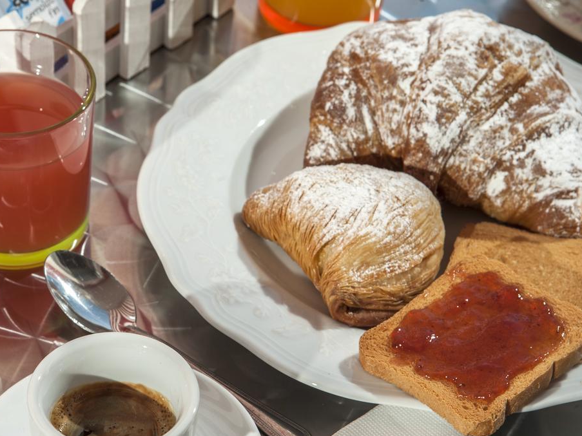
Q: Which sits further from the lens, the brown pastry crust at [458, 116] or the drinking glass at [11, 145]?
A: the brown pastry crust
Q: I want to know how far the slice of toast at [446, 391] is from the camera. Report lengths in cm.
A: about 51.4 centimetres
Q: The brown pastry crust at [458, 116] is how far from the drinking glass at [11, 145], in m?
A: about 0.216 metres
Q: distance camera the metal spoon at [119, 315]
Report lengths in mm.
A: about 562 millimetres
